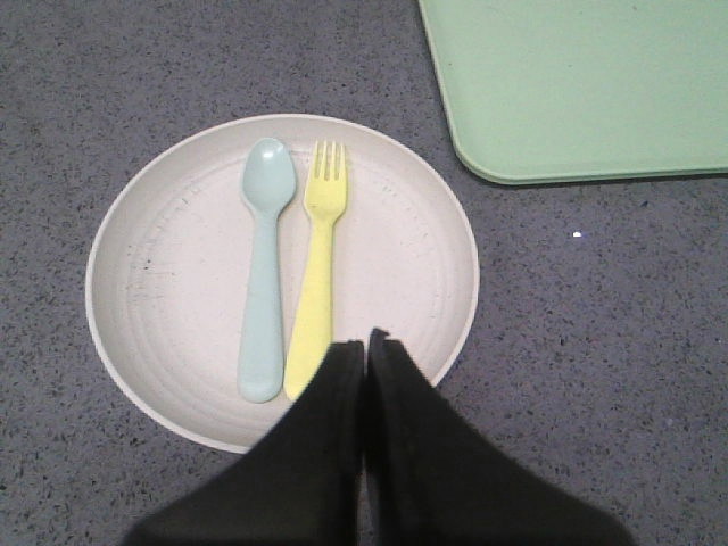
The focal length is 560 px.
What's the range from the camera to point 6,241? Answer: Point 6,241 sits about 0.317m away.
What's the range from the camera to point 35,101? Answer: Point 35,101 sits about 0.372m away.
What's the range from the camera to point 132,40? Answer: Point 132,40 sits about 0.409m away.
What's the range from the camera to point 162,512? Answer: Point 162,512 sits about 0.060m away.
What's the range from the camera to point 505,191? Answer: Point 505,191 sits about 0.356m away.
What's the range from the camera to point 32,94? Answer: Point 32,94 sits about 0.375m away.
